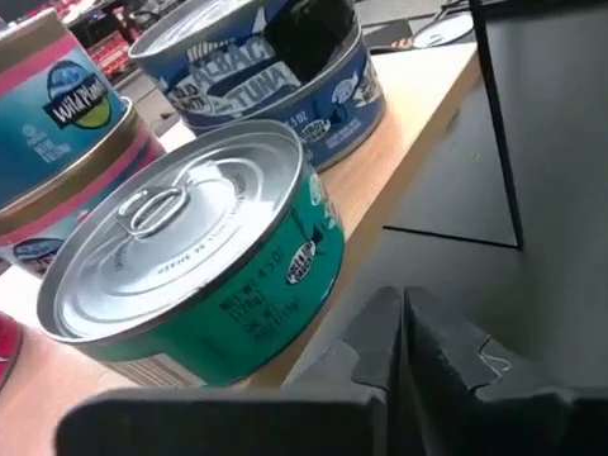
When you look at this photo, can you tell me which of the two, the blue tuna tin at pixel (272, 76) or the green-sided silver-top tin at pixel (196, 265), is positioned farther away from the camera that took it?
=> blue tuna tin
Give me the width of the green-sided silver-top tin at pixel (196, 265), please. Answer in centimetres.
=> 7.1
